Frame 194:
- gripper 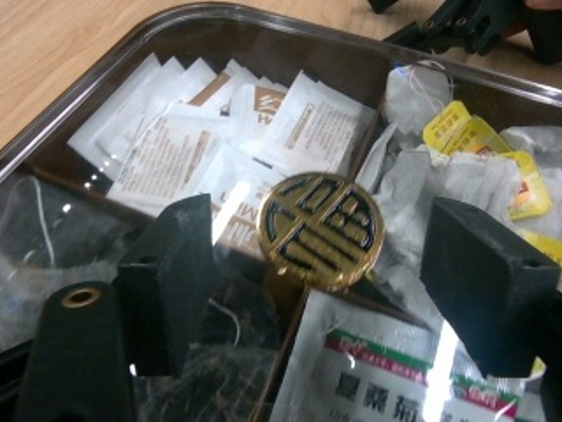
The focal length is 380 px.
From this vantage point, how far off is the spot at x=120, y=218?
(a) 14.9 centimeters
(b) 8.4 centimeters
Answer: (a) 14.9 centimeters
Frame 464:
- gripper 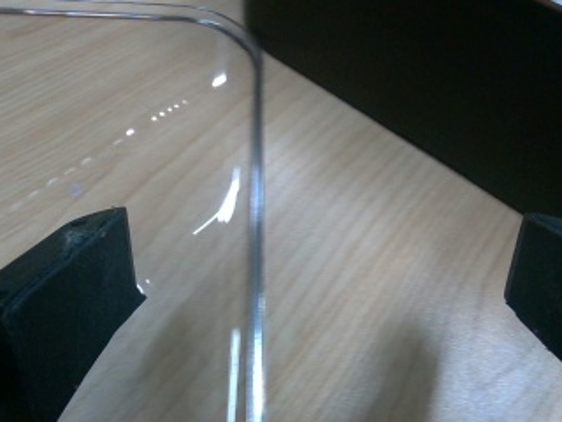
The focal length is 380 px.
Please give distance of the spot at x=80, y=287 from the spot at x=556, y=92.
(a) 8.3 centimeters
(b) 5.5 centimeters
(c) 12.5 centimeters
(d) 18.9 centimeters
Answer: (c) 12.5 centimeters
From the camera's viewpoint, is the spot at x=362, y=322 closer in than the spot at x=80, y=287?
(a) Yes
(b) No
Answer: (b) No
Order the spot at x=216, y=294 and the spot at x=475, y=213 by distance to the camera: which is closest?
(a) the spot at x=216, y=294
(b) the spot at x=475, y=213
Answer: (a) the spot at x=216, y=294
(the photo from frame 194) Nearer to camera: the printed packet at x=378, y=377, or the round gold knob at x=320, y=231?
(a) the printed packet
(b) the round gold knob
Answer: (b) the round gold knob
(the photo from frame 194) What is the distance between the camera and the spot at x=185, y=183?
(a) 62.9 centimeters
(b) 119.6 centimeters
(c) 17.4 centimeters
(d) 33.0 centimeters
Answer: (c) 17.4 centimeters
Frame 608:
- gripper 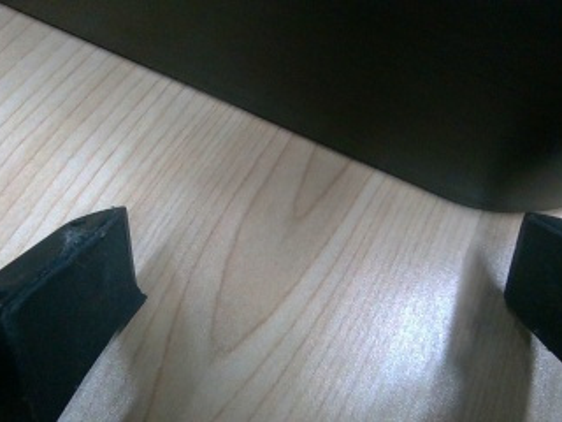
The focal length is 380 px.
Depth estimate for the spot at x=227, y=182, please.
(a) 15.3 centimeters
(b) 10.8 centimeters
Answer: (b) 10.8 centimeters
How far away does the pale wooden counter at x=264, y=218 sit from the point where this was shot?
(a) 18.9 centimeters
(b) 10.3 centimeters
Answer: (b) 10.3 centimeters
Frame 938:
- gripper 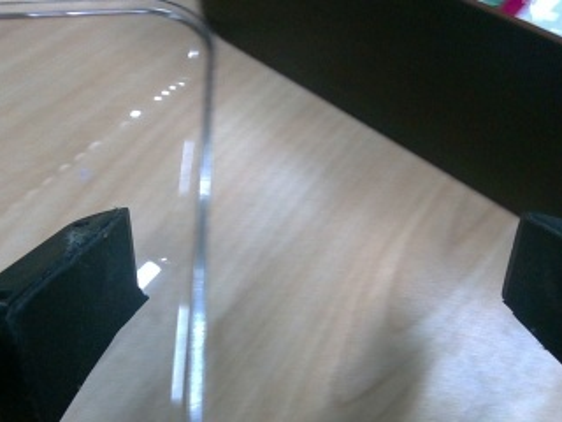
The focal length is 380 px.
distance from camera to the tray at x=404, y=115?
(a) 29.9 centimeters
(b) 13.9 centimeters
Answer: (b) 13.9 centimeters
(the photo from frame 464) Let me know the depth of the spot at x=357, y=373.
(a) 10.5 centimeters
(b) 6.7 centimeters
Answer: (a) 10.5 centimeters
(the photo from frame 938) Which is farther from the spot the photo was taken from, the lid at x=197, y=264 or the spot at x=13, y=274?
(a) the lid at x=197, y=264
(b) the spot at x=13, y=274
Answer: (a) the lid at x=197, y=264
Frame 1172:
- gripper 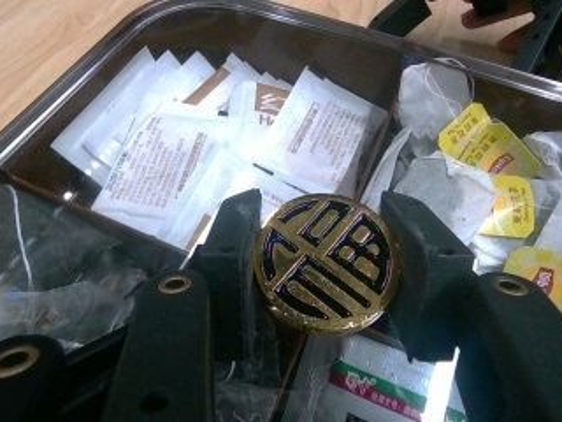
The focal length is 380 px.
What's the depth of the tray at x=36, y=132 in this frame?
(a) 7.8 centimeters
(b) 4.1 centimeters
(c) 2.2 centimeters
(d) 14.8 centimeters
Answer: (d) 14.8 centimeters
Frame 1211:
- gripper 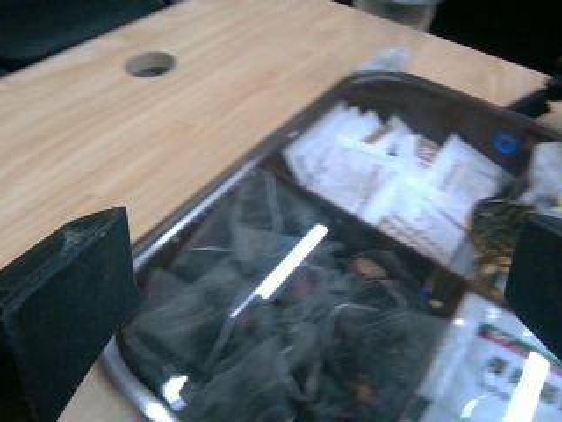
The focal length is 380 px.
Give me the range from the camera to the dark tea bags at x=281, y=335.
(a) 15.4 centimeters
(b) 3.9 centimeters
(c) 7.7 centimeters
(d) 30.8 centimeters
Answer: (a) 15.4 centimeters
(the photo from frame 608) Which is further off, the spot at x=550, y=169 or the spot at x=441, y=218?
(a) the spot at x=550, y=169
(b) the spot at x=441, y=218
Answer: (b) the spot at x=441, y=218
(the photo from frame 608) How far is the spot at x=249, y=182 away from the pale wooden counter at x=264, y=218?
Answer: 1.2 centimeters
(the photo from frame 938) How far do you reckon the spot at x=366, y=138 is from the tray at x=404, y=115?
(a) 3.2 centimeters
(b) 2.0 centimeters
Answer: (b) 2.0 centimeters
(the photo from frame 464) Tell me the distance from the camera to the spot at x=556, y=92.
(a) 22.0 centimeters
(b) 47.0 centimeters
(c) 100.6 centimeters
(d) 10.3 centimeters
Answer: (d) 10.3 centimeters
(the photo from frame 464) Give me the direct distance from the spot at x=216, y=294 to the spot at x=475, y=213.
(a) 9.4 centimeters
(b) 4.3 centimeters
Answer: (a) 9.4 centimeters
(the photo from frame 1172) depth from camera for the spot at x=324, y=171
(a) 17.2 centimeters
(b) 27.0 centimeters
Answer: (a) 17.2 centimeters
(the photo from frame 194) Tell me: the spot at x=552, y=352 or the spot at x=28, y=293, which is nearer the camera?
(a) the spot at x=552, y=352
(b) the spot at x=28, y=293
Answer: (a) the spot at x=552, y=352
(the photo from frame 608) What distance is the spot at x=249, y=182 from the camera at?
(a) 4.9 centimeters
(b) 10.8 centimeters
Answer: (b) 10.8 centimeters
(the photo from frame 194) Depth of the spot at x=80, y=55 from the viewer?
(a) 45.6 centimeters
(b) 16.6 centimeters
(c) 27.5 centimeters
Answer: (c) 27.5 centimeters
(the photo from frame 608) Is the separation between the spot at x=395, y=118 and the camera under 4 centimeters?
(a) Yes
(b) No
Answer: (b) No
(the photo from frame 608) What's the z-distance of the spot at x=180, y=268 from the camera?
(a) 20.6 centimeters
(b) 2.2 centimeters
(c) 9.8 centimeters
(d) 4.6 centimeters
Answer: (c) 9.8 centimeters
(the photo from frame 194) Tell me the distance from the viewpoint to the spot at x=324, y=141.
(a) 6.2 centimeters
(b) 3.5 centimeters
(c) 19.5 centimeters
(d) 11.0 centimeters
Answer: (c) 19.5 centimeters
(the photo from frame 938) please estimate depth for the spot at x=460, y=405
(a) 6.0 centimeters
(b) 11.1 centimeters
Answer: (b) 11.1 centimeters
